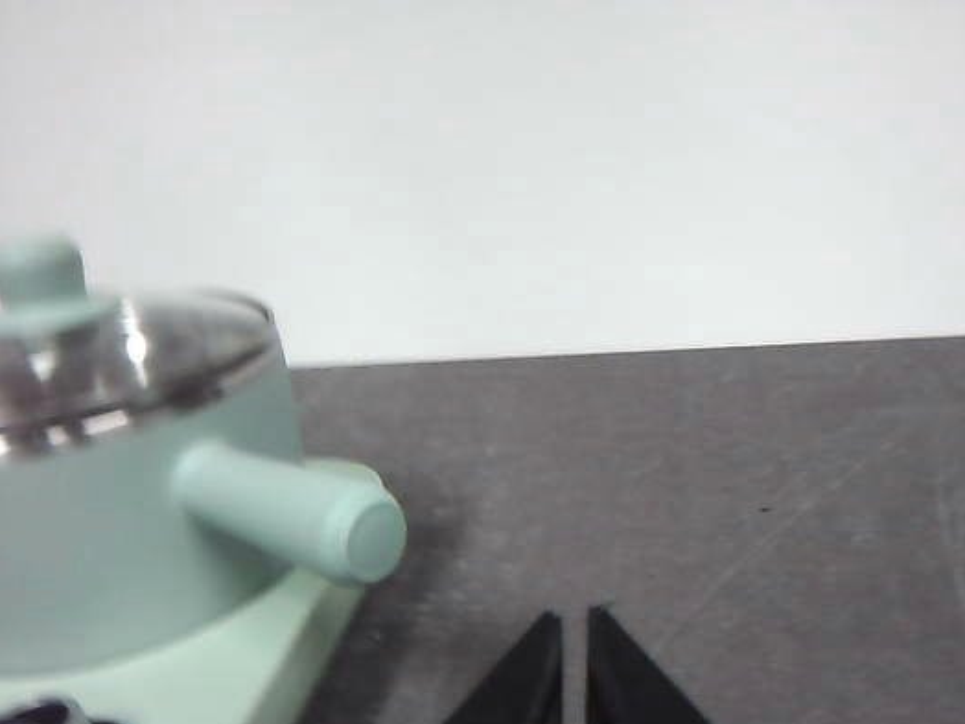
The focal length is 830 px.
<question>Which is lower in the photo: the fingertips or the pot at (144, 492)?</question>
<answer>the fingertips</answer>
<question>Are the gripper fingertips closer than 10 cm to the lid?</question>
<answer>no</answer>
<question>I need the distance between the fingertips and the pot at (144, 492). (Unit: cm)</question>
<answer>approx. 21.1 cm</answer>
